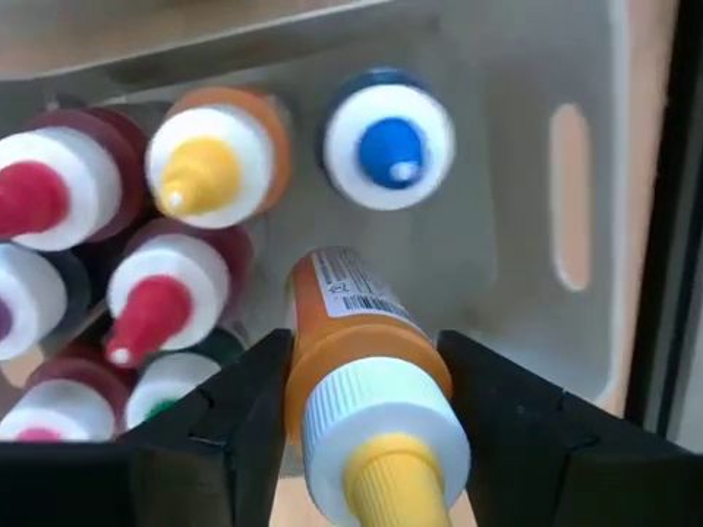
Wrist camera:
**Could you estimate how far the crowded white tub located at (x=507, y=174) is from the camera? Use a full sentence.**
The crowded white tub located at (x=507, y=174) lies at roughly 210mm from the camera.

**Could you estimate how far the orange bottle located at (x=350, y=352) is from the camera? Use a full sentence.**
The orange bottle located at (x=350, y=352) lies at roughly 87mm from the camera.

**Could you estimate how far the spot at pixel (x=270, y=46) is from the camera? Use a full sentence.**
The spot at pixel (x=270, y=46) lies at roughly 180mm from the camera.

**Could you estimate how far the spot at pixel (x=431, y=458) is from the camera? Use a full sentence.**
The spot at pixel (x=431, y=458) lies at roughly 73mm from the camera.

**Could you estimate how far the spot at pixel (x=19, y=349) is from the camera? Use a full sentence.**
The spot at pixel (x=19, y=349) lies at roughly 111mm from the camera.

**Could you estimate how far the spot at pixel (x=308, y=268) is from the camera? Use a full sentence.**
The spot at pixel (x=308, y=268) lies at roughly 138mm from the camera.

